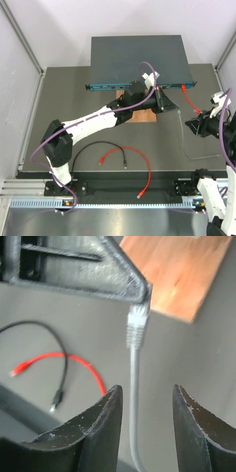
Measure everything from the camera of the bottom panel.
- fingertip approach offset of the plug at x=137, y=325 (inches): 1.7
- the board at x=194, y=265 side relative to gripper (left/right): right
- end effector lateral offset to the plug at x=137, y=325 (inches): left 0.3
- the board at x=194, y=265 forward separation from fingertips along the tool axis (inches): 14.4
